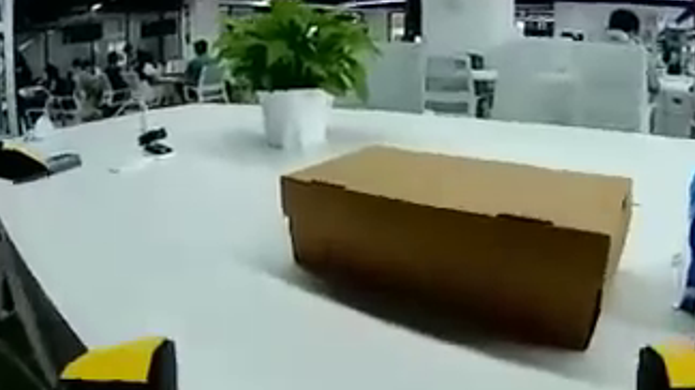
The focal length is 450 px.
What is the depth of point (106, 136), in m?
1.17
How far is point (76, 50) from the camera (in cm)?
465.2
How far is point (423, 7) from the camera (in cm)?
547.7
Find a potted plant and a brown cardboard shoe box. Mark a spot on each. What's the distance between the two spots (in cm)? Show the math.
Potted plant: at (301, 54), depth ~ 90.9 cm
Brown cardboard shoe box: at (511, 247), depth ~ 30.9 cm
Difference across the image ~ 37.8 cm
Depth difference = 90.9 - 30.9 = 60.0 cm
Straight-line distance = sqrt(difference across the image**2 + depth difference**2) = sqrt(37.8**2 + 60.0**2) = 70.9 cm
